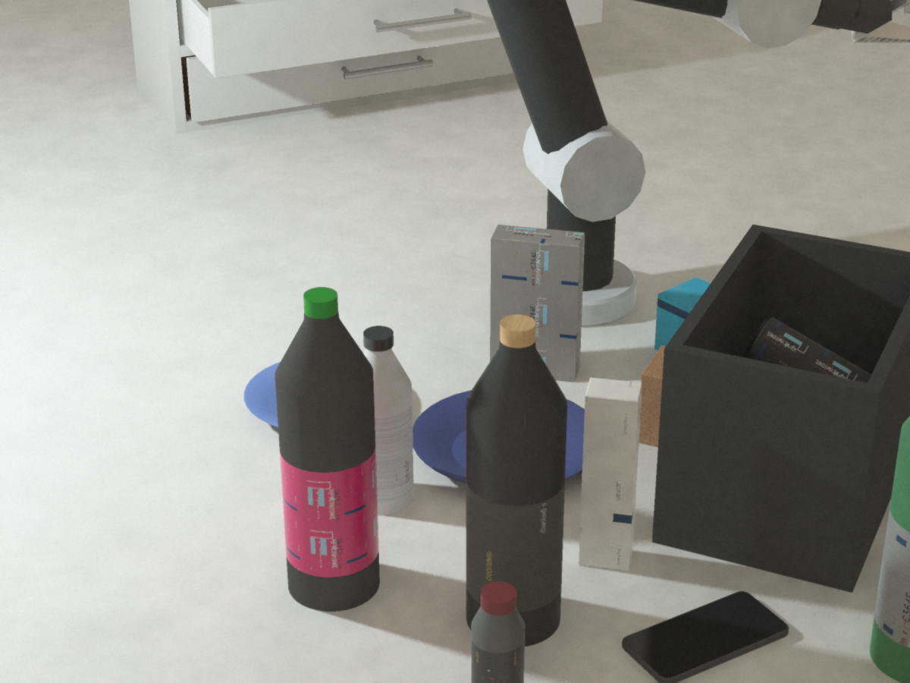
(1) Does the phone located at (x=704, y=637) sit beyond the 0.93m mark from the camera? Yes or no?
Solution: yes
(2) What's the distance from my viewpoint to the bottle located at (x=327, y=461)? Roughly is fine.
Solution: approx. 1.5m
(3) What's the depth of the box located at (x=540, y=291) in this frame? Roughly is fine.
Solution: approx. 1.9m
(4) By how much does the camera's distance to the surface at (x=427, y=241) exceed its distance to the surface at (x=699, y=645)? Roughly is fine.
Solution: approx. 0.8m
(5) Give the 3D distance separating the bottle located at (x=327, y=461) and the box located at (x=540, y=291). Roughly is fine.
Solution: approx. 0.5m
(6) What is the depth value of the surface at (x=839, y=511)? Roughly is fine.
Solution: approx. 1.6m
